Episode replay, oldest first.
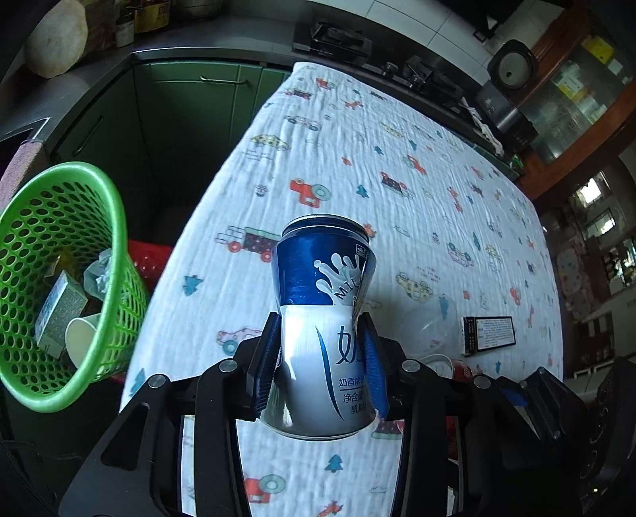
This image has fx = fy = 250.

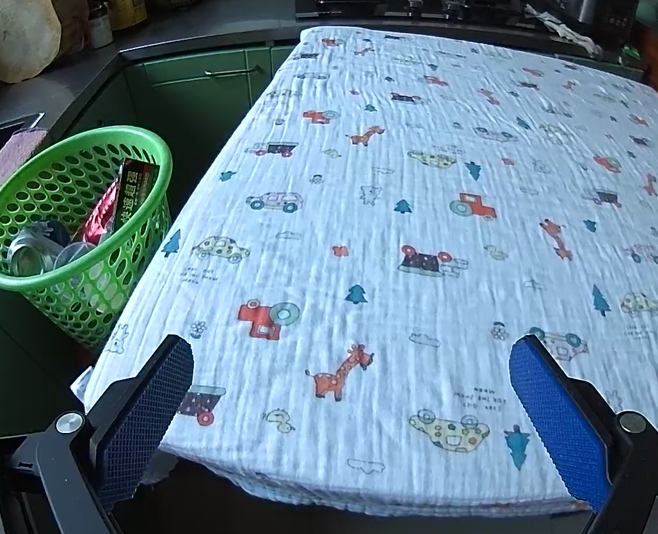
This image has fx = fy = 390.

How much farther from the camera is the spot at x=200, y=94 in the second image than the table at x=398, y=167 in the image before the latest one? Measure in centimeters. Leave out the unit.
54.9
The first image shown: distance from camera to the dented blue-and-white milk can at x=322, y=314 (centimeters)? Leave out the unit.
10.0
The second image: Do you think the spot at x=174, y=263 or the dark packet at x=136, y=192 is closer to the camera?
spot at x=174, y=263
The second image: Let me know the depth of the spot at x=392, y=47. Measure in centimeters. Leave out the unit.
64.0
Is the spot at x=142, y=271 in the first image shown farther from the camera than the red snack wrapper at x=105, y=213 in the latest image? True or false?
false
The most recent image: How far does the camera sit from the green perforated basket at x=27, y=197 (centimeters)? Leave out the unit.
42.1
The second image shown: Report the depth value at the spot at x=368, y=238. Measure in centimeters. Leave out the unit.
33.8
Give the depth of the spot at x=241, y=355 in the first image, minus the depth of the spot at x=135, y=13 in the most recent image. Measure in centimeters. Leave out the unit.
-73.7
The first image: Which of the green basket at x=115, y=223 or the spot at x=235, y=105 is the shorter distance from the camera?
green basket at x=115, y=223
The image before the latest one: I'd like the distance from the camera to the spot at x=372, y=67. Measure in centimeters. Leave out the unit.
61.1
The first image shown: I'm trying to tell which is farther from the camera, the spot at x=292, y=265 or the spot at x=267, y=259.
spot at x=267, y=259
